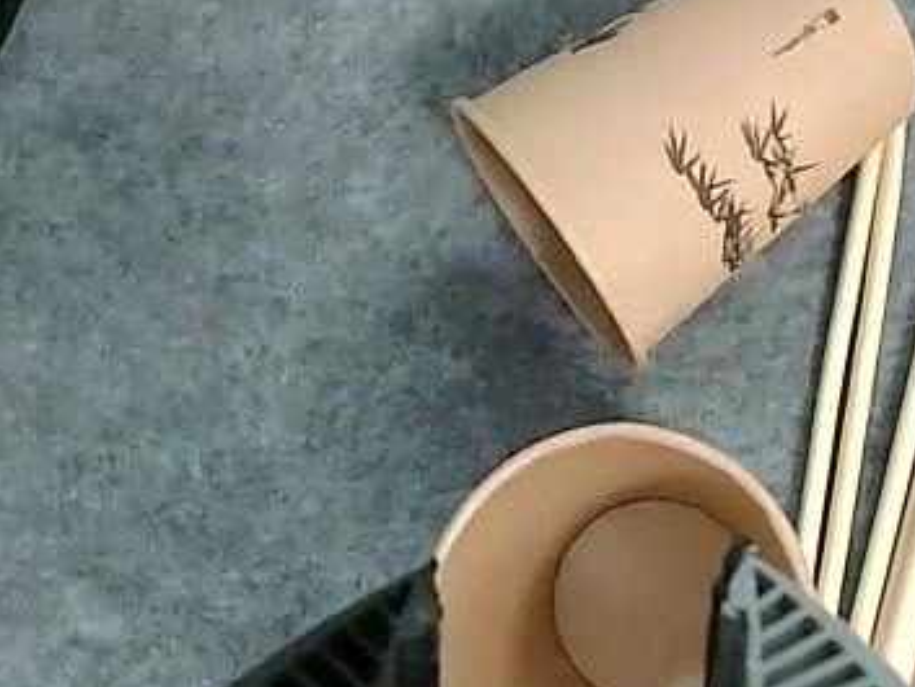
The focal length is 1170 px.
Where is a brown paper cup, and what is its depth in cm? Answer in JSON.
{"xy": [651, 154], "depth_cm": 24.1}
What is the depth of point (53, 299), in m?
0.34
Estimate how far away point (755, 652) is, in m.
0.11
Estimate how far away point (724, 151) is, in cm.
24.4
